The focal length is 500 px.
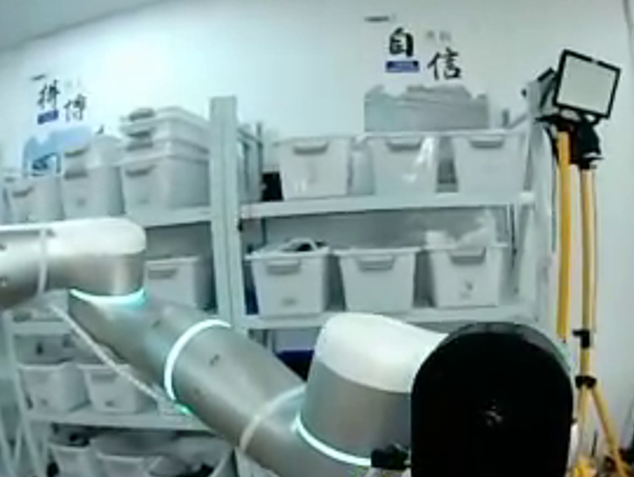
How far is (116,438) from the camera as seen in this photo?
2.126m

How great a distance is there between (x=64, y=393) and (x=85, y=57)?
1.822 metres

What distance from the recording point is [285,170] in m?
1.816

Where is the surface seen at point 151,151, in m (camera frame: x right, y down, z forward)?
(-0.663, -0.359, 1.896)

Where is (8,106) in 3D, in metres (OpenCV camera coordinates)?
(-1.932, -0.879, 2.591)

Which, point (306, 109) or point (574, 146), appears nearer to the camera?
point (574, 146)

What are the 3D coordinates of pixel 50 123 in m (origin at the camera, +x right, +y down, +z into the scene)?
(-1.552, -0.709, 2.542)

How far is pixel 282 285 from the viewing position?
1.770 metres

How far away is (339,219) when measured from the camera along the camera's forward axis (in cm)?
221.1

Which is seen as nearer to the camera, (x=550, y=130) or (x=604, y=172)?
(x=550, y=130)

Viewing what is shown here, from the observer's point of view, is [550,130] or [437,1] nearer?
[550,130]

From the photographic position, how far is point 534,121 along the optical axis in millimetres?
1702

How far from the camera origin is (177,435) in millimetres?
2118

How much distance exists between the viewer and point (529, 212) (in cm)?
197.2

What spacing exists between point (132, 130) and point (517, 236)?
168.6cm

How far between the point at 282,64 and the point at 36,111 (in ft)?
4.943

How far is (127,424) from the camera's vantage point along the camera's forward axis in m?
1.944

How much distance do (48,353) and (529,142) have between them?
8.424ft

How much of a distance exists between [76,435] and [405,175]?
2.057 metres

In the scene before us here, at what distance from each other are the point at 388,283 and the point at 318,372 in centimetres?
137.2

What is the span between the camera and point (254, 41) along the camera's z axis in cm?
239.2
